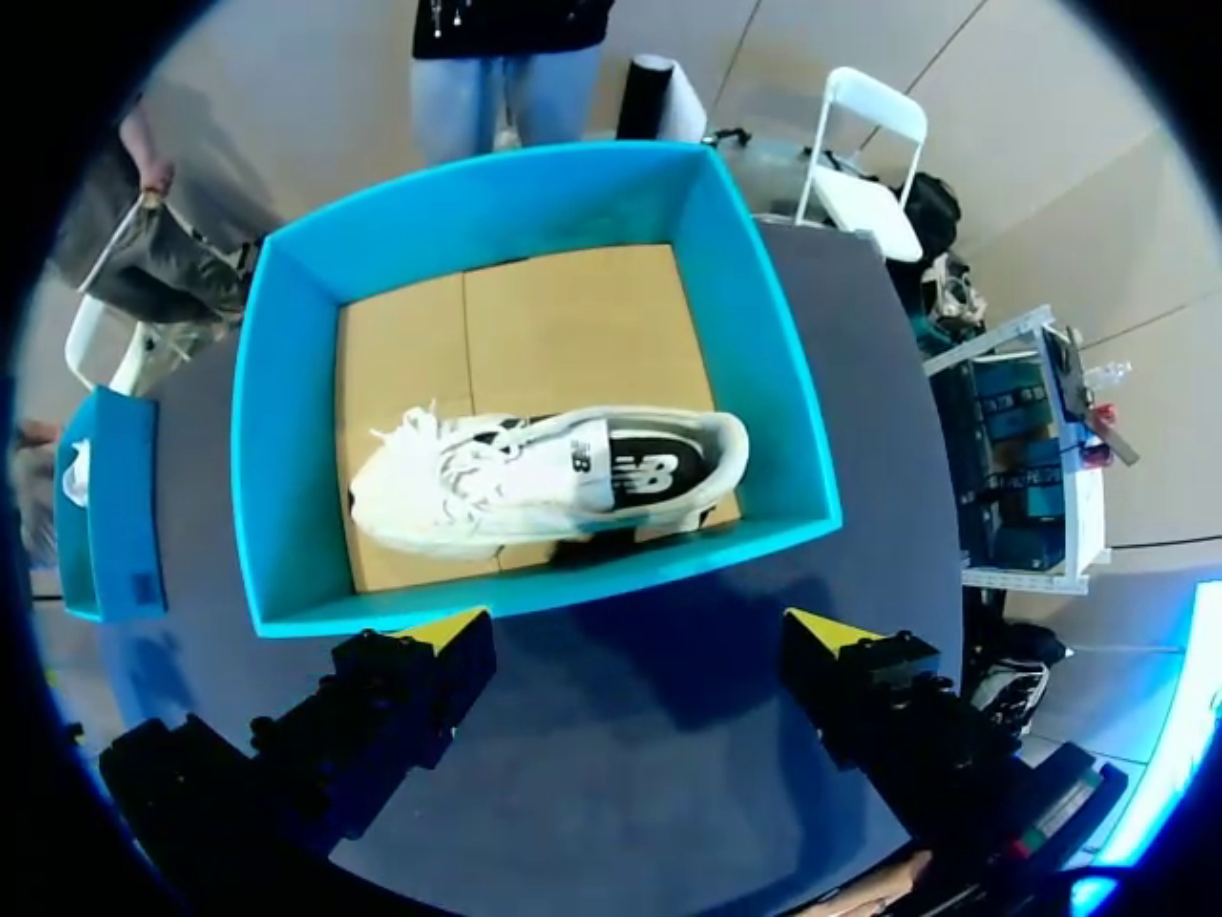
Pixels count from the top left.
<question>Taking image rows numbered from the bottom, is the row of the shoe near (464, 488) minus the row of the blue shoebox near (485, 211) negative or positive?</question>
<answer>negative</answer>
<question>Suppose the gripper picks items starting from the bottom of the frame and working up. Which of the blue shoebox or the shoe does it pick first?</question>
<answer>the shoe</answer>
